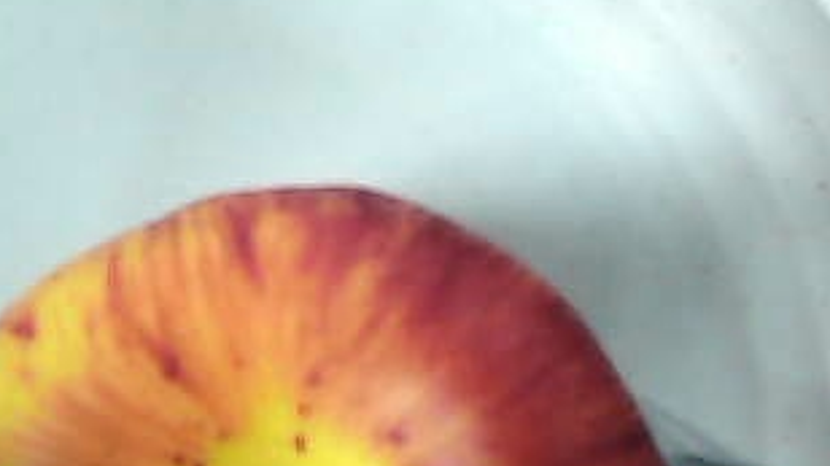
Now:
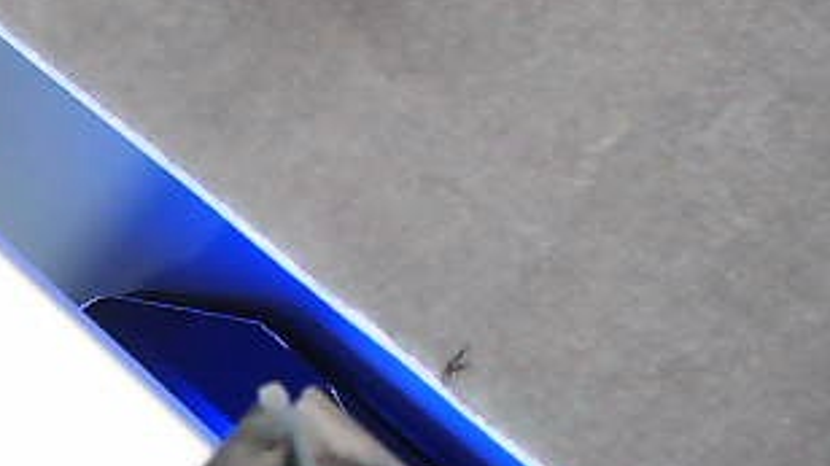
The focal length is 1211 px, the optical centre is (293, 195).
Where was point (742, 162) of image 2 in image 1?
out of view
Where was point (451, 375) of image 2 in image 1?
out of view
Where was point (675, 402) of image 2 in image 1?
out of view
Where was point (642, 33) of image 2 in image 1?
out of view
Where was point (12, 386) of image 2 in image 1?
out of view
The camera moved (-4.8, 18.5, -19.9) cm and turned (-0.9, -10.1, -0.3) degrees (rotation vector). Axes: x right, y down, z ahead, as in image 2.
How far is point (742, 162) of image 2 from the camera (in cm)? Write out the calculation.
Match in image 1: out of view, so can't triangulate
Estimated depth ≈ 31.5 cm
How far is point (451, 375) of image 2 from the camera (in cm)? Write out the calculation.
Match in image 1: out of view, so can't triangulate
Estimated depth ≈ 32.2 cm
